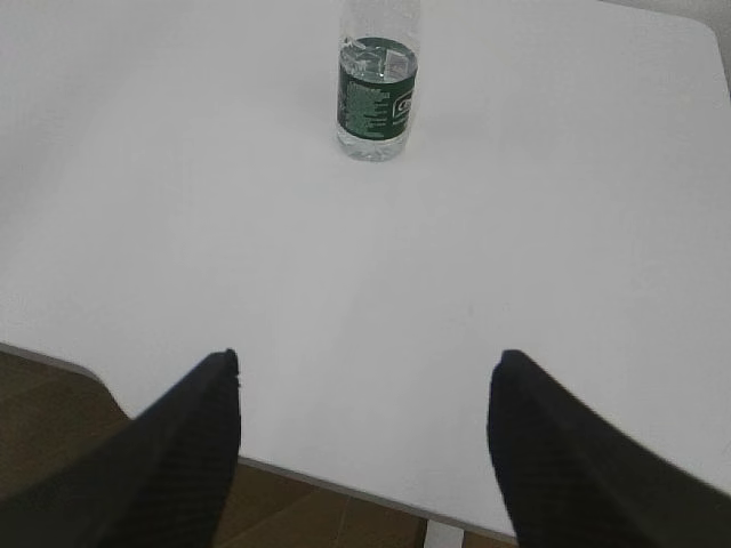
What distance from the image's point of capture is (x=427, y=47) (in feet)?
1.916

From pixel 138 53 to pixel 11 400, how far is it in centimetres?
88.9

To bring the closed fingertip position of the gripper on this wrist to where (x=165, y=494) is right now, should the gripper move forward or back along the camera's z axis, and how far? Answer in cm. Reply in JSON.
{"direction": "back", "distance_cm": 4.4}

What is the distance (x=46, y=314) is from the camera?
36.9 centimetres

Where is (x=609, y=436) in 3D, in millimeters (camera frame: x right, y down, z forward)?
(36, 27, 84)

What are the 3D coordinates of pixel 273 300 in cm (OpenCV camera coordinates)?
(-6.6, 3.3, 38.7)

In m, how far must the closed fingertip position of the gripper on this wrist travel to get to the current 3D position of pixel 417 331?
0.264

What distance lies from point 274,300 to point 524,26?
0.435 metres

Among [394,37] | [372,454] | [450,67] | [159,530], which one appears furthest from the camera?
[450,67]

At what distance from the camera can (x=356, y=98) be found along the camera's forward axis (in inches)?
17.02

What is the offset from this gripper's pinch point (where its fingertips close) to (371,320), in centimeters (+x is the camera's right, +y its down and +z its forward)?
(0.3, 2.0, 26.3)

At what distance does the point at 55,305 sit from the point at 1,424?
0.914 meters

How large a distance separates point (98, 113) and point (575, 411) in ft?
1.628

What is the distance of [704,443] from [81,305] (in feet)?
1.335

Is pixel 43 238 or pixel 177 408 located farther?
pixel 43 238

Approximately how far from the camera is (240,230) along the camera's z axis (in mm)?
423

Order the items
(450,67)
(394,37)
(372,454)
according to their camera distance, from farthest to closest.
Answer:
(450,67), (394,37), (372,454)

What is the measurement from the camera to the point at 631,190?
1.568ft

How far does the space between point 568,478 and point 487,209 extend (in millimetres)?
387

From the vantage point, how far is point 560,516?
8.3 cm

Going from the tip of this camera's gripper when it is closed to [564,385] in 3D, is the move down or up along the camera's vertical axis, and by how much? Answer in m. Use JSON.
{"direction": "down", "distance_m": 0.060}

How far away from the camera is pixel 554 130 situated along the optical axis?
0.519 m

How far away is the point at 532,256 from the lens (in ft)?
1.405

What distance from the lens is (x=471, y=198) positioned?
460 mm

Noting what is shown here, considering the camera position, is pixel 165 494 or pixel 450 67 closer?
pixel 165 494

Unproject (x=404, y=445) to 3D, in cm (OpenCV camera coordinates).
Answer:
(2.2, 11.4, 33.4)

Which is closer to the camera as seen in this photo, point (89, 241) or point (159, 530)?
point (159, 530)
